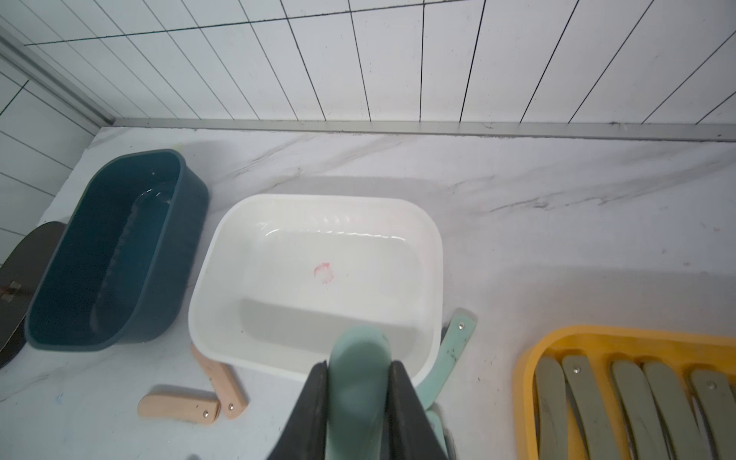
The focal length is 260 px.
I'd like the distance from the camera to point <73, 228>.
around 0.351m
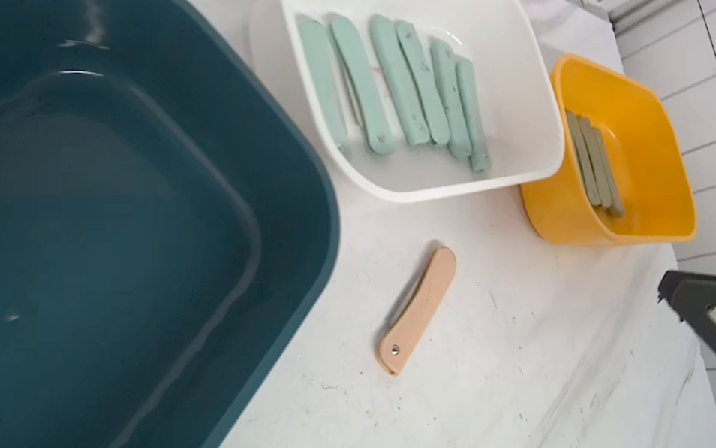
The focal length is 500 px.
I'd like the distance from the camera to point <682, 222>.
around 0.543m
